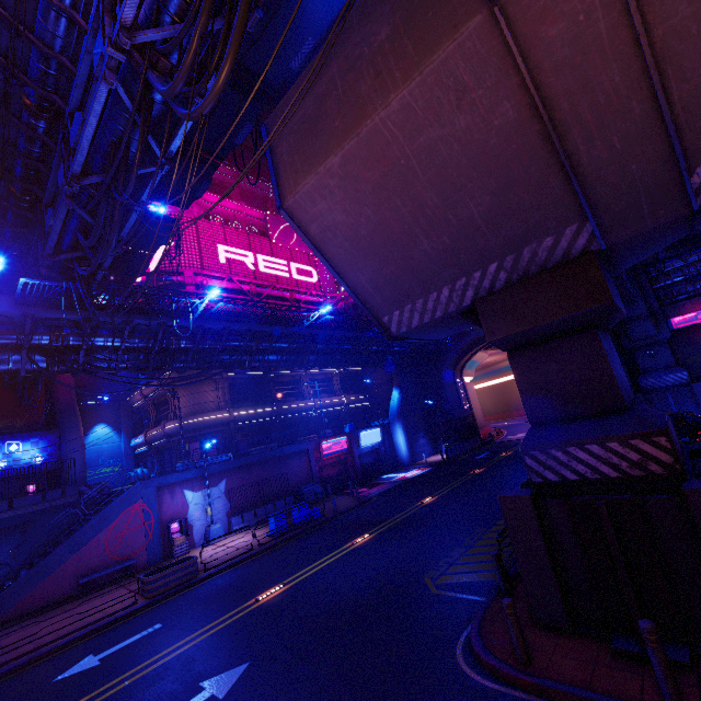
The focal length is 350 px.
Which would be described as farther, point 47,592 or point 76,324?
point 47,592

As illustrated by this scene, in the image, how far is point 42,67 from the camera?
35.5 feet

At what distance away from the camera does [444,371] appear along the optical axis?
135 feet

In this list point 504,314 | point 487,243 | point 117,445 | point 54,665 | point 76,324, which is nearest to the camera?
point 487,243

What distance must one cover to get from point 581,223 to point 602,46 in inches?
113

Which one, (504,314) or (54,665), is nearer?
(504,314)

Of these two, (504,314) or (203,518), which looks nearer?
(504,314)

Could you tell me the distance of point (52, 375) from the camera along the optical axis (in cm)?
1642

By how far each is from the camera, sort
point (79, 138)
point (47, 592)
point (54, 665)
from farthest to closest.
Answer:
point (47, 592) → point (54, 665) → point (79, 138)

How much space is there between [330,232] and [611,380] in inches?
290

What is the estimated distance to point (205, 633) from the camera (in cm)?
1098

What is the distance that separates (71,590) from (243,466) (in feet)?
35.5

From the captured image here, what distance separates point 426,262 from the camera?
887 centimetres

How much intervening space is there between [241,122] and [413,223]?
12.1m

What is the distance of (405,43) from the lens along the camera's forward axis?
662cm

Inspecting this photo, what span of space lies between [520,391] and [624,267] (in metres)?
4.37

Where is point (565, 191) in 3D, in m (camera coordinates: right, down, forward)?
(4.23, -3.13, 6.89)

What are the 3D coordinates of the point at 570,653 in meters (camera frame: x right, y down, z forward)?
(4.15, 5.72, 6.62)

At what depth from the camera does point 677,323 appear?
1102 inches

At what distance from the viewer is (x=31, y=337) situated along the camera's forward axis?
14.3 metres

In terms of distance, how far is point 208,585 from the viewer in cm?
1516

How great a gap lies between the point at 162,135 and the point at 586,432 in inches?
561

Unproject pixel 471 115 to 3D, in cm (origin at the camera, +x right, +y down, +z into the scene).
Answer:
(227, -440, 657)
